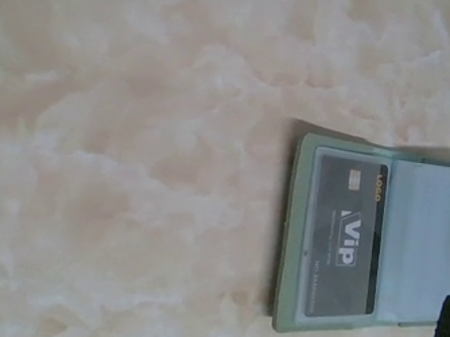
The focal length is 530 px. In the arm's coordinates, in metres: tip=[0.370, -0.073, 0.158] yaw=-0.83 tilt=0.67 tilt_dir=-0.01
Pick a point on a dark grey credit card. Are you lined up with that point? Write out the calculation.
Dark grey credit card: pixel (348, 206)
Going straight down, the gripper lands at: (12, 211)
Error right in the image ≈ 0.177 m
Error up in the image ≈ -0.007 m
Image right, in the arm's axes = (cos(yaw), sin(yaw)) = (cos(-0.83), sin(-0.83)) = (0.675, -0.738)
Image up, in the arm's axes = (-sin(yaw), cos(yaw)) = (0.738, 0.675)
Move = error right · image right + error up · image up = 0.177 · (0.675, -0.738) + (-0.007) · (0.738, 0.675) = (0.114, -0.135) m
Goal = tip + move = (0.370, -0.073) + (0.114, -0.135) = (0.484, -0.208) m
Distance to move = √(0.114² + (-0.135)²) = 0.177 m
Lined up (within 0.02 m)? 0.177 ≥ 0.02, so no
